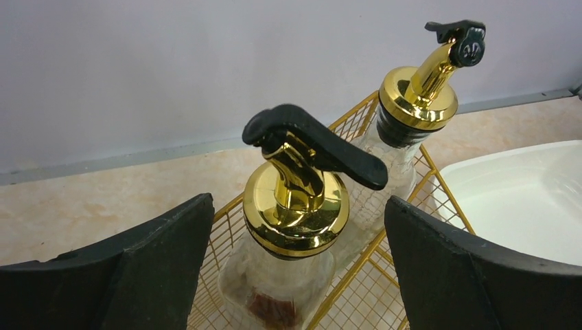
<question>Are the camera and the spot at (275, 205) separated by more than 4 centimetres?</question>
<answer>Yep.</answer>
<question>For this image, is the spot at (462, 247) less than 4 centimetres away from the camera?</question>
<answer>Nope.</answer>
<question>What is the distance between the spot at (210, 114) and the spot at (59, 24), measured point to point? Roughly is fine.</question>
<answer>About 20 centimetres.</answer>
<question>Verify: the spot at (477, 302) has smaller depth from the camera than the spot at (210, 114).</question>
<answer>Yep.</answer>
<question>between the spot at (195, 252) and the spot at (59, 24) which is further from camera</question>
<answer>The spot at (59, 24).</answer>
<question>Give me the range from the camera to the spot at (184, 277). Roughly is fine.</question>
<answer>About 11 centimetres.</answer>
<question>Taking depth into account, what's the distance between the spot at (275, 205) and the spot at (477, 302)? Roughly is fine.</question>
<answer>About 6 centimetres.</answer>
